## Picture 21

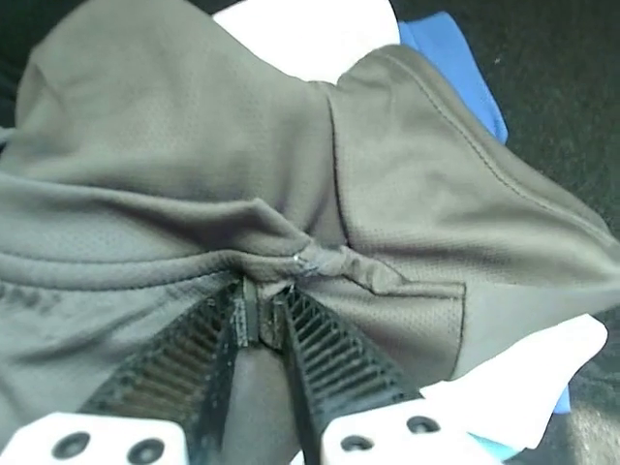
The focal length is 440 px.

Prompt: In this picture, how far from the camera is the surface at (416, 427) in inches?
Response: 3.5

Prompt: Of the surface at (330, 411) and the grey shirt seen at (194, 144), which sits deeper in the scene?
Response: grey shirt seen at (194, 144)

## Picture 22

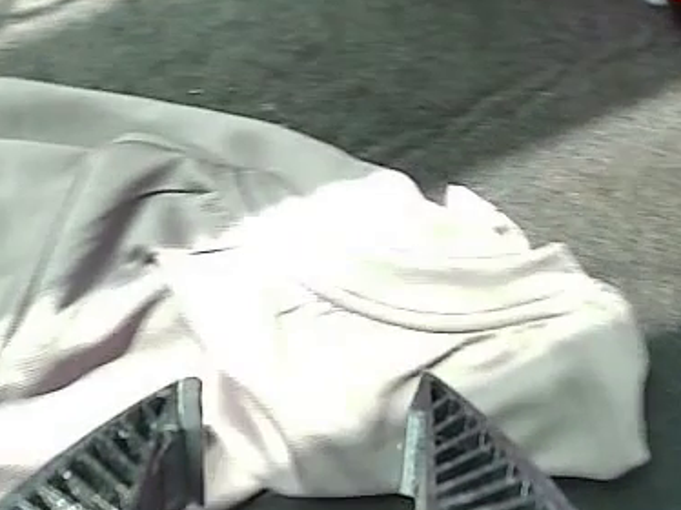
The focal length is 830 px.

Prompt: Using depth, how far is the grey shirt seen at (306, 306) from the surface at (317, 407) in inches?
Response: 1.4

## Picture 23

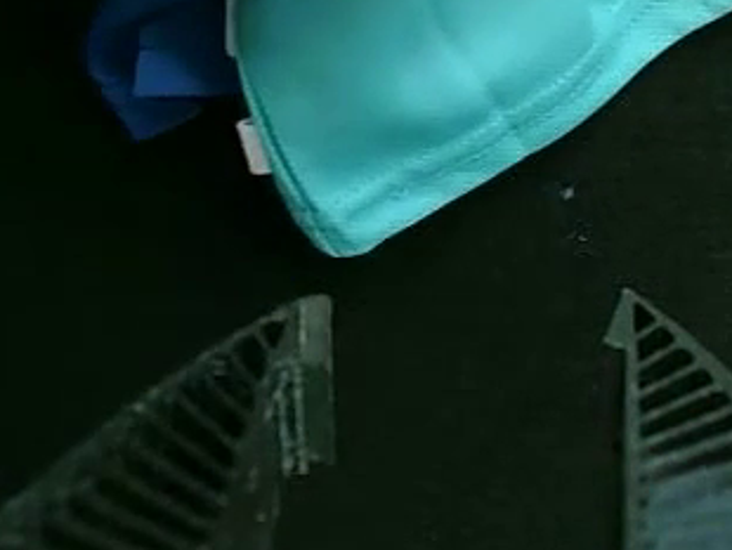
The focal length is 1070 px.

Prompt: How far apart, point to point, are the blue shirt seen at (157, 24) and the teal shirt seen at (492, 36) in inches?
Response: 3.1

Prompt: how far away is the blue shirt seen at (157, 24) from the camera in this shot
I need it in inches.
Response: 9.5

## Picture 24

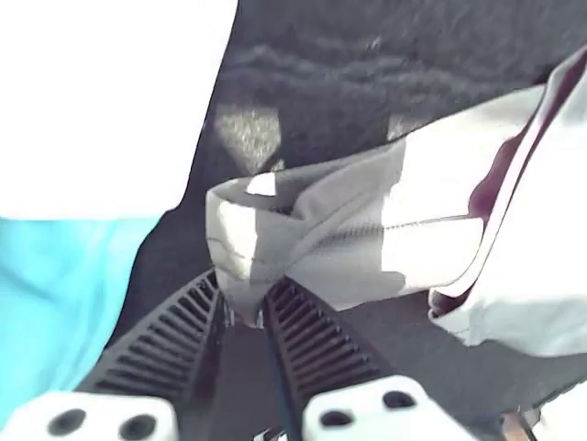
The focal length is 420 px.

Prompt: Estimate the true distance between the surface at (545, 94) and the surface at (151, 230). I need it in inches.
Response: 5.7

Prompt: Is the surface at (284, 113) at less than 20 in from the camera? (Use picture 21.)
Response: Yes.

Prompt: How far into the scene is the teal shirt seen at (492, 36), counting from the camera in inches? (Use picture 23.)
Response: 8.5

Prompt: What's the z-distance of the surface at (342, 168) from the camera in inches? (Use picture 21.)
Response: 6.7

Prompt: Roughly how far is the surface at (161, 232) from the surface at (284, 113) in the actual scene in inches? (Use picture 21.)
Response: 2.4

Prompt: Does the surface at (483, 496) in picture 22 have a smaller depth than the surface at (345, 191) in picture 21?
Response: Yes.

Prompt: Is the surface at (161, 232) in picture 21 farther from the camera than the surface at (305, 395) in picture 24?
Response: Yes.

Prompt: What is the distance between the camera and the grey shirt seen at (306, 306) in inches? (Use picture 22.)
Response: 11.5

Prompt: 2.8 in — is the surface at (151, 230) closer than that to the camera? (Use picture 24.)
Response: No.

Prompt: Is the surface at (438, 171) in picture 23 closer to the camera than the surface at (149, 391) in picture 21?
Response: No.

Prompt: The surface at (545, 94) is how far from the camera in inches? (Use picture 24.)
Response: 5.5

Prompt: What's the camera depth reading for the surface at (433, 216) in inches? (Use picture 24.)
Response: 6.3

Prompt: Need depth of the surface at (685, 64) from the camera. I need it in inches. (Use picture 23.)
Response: 9.8

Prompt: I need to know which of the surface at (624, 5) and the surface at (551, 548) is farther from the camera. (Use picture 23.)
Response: surface at (551, 548)

